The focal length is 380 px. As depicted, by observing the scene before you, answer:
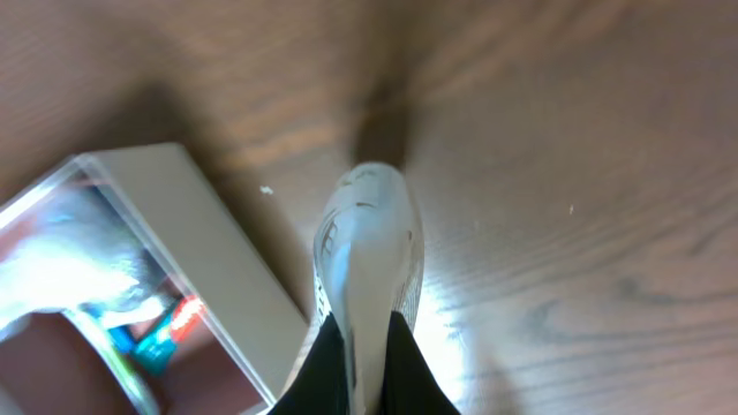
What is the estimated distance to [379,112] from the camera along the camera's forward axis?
275mm

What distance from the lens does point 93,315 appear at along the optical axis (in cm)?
32.2

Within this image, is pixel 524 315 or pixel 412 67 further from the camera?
pixel 524 315

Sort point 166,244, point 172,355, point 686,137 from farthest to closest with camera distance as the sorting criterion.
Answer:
1. point 172,355
2. point 686,137
3. point 166,244

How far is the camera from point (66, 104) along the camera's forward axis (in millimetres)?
299

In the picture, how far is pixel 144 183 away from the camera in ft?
0.773

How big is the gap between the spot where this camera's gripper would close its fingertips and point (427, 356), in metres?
0.249

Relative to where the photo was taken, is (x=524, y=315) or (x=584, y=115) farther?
(x=524, y=315)

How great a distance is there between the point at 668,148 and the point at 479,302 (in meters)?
0.175

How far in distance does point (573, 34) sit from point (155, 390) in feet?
1.483

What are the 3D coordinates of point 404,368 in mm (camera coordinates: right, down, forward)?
(7, 29, 66)

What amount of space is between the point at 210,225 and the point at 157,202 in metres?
0.045

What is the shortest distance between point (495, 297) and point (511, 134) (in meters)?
0.129

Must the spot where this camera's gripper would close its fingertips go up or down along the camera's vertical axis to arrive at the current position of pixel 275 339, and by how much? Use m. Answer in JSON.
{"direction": "down", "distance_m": 0.061}

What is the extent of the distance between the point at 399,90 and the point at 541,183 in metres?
0.125

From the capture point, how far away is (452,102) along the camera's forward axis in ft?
0.880

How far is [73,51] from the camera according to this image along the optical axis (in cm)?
28.9

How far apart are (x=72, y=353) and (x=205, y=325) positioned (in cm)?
12.2

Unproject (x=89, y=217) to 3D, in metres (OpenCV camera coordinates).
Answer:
(-0.153, 0.006, 0.205)

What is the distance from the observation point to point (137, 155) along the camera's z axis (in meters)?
0.245

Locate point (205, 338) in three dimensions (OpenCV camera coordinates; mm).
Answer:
(-143, 119, 334)

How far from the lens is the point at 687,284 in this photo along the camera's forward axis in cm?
28.1

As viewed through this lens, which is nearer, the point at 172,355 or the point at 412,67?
the point at 412,67

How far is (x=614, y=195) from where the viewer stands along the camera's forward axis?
27.2 centimetres

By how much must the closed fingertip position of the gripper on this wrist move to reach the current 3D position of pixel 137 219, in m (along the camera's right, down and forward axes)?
(-0.132, -0.027, 0.121)

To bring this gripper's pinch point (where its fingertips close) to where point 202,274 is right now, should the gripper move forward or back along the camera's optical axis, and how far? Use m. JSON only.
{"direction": "forward", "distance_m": 0.143}

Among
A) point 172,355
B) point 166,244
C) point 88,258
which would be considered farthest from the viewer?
point 172,355
